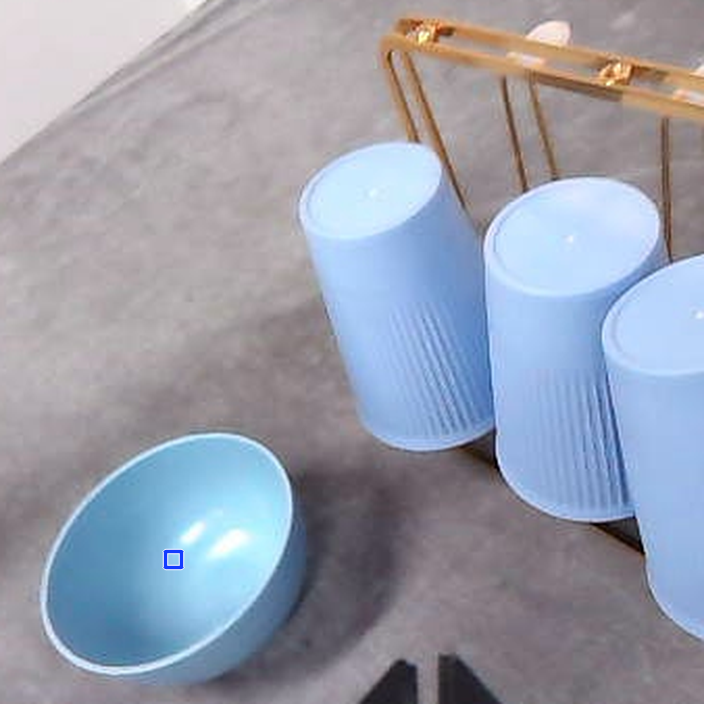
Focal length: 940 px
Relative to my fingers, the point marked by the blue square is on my left.
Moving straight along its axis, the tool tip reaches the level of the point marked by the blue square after 30.1 centimeters.
